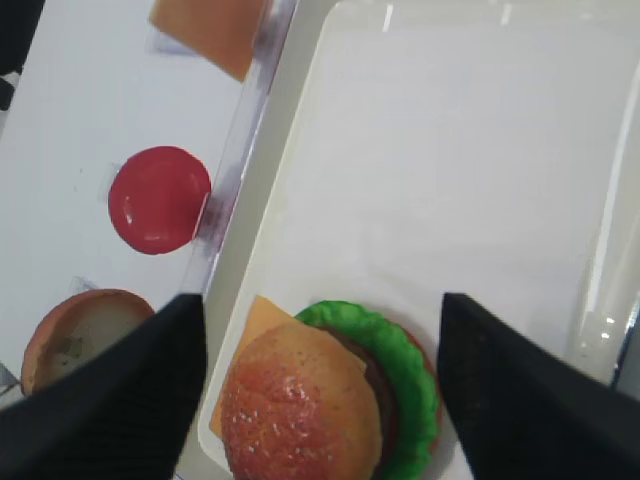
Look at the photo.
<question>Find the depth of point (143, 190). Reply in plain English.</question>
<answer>Along the camera's viewing axis, point (143, 190) is 34.4 centimetres out.</answer>
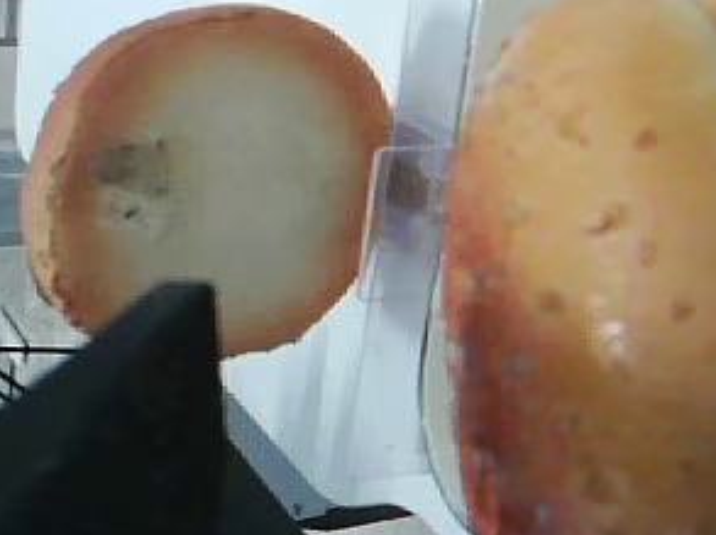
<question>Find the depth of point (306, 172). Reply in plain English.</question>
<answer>Along the camera's viewing axis, point (306, 172) is 31.6 centimetres out.</answer>
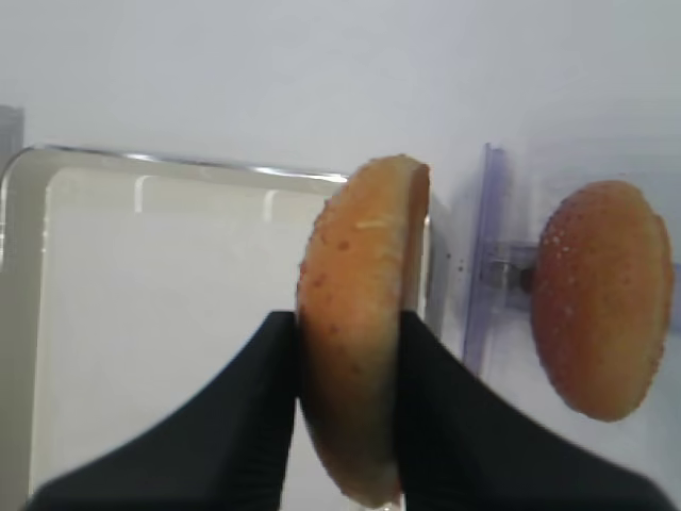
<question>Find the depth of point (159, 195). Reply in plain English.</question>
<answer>Along the camera's viewing axis, point (159, 195) is 31.7 centimetres out.</answer>
